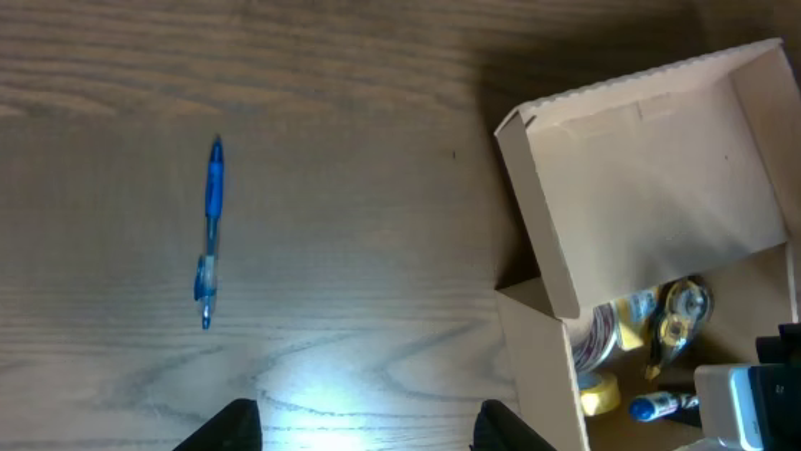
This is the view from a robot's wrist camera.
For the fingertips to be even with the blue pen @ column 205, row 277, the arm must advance 24.6 cm.
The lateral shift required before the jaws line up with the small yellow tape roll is 20.1 cm right.
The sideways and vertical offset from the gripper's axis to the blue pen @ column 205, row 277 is 12.1 cm left and 9.9 cm down.
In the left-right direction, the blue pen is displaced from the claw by 12.1 cm left.
